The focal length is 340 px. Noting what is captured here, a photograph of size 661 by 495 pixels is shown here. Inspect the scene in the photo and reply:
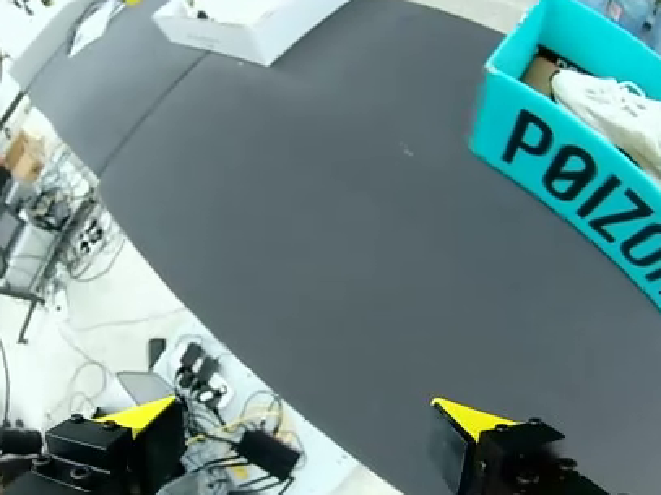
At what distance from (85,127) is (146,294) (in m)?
0.891

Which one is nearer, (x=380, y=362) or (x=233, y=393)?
(x=380, y=362)

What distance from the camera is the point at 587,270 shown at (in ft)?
1.163

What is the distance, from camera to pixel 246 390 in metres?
1.036

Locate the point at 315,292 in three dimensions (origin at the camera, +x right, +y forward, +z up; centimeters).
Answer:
(-1.8, 42.1, -5.6)

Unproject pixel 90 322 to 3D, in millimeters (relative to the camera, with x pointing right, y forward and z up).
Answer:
(-1220, 1409, -352)

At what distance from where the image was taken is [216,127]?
0.549 meters

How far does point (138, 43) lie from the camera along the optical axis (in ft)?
2.508

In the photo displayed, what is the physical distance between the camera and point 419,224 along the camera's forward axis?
0.420 meters

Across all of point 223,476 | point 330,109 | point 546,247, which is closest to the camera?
point 546,247

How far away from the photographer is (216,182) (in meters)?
0.509

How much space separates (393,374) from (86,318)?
1703 millimetres

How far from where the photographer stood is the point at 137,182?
1.827 ft

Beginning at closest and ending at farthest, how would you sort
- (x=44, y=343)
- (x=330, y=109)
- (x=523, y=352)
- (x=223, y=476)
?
(x=523, y=352) < (x=330, y=109) < (x=223, y=476) < (x=44, y=343)

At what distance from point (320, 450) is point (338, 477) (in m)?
0.112

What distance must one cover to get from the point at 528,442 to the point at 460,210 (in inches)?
14.73

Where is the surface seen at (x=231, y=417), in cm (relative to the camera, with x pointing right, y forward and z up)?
(-32.8, 101.3, -56.5)

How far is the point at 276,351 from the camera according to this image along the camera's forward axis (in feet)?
1.338

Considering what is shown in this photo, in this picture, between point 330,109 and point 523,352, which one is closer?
point 523,352

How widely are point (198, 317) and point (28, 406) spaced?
2147 mm

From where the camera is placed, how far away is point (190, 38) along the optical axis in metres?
0.631

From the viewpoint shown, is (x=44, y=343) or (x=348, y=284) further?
(x=44, y=343)

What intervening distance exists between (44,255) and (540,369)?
7.254ft
